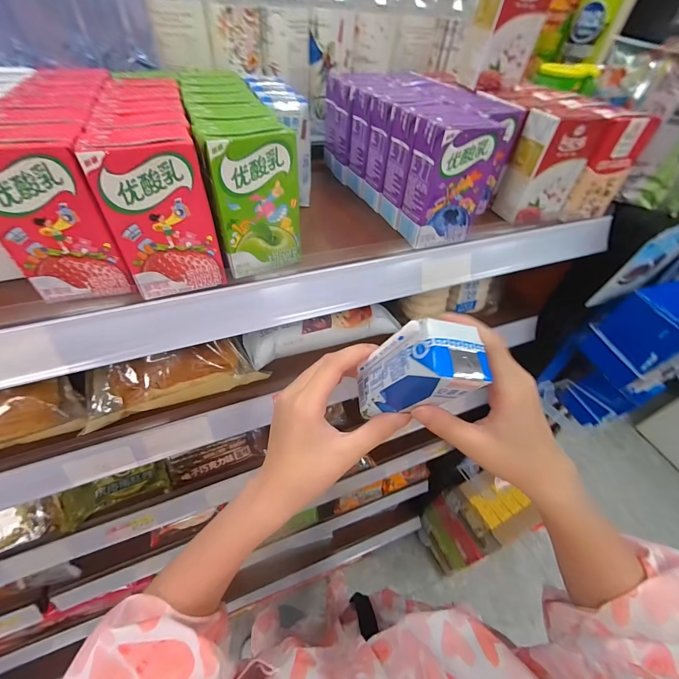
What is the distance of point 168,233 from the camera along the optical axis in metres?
0.233

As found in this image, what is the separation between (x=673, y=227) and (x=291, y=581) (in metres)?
1.414

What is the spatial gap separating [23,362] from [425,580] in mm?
1575

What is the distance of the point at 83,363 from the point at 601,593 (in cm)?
46.8

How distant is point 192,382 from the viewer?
0.375 m

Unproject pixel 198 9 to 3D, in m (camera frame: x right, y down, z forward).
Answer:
(-0.157, -0.367, 0.364)

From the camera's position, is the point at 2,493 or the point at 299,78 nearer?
the point at 2,493

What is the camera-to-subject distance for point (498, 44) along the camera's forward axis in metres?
0.364

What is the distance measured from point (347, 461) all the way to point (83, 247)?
24.3 cm

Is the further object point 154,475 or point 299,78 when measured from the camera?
point 154,475

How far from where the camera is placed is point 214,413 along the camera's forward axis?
15.35 inches

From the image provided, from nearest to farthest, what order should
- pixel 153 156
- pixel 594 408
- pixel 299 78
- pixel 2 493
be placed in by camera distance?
pixel 153 156 → pixel 2 493 → pixel 299 78 → pixel 594 408

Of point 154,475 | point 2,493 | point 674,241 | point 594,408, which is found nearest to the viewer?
point 2,493

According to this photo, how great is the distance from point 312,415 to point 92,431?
10.32 inches

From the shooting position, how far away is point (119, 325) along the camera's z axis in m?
0.261

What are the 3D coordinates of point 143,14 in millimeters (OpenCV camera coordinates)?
(-212, -352, 354)

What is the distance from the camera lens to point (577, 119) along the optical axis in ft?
1.056

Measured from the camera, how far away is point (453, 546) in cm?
111.4

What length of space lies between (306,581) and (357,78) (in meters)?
1.477

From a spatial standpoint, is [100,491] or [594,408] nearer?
[100,491]

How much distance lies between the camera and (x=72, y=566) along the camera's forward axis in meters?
0.626

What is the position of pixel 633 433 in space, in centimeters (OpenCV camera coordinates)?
(159.3, 51.2, 177.4)

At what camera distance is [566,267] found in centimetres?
51.1
